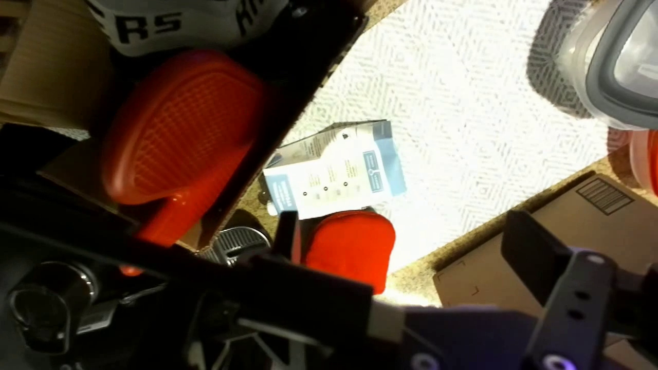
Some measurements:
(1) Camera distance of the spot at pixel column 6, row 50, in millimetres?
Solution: About 295 mm.
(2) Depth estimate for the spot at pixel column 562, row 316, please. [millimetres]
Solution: 85 mm, roughly.
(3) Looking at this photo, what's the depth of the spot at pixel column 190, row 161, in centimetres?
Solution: Somewhere near 24.8 cm.
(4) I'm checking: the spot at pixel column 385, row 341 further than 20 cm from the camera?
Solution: no
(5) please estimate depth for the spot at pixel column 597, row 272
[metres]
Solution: It's 0.109 m away.
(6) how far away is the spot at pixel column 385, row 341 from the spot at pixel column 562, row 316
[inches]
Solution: Looks like 1.7 in.
